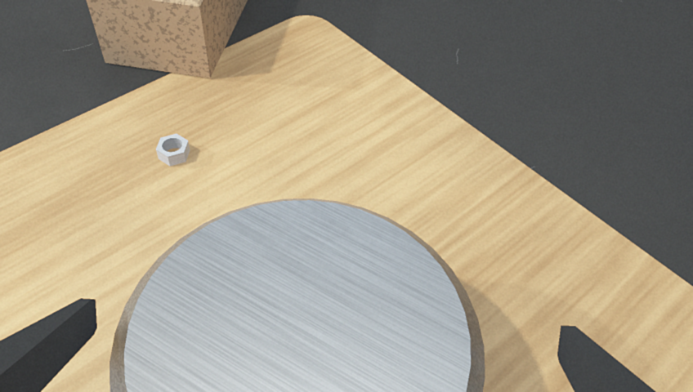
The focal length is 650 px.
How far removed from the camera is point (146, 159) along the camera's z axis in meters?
0.225

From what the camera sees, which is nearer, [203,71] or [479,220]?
[479,220]

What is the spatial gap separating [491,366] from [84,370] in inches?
4.37

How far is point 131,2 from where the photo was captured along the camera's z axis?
23.2 cm

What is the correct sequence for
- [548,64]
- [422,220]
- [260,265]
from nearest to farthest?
[260,265], [422,220], [548,64]

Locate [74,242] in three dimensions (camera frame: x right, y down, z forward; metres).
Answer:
(-0.084, 0.014, 0.202)

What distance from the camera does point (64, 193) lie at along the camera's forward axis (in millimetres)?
214

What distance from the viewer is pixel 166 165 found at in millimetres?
224

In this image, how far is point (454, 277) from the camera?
0.530 feet

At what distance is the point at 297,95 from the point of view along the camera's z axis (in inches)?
9.85

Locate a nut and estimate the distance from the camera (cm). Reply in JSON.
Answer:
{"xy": [172, 144], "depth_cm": 22.8}

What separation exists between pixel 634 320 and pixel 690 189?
63 millimetres

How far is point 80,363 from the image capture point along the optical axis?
177mm

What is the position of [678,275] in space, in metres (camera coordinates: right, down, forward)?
(0.104, 0.025, 0.204)

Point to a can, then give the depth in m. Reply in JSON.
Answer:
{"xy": [298, 309], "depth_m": 0.151}

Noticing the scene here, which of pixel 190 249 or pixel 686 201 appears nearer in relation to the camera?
pixel 190 249

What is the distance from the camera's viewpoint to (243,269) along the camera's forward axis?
0.157 meters

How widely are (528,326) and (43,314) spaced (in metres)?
0.139

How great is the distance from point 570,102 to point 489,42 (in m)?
0.045
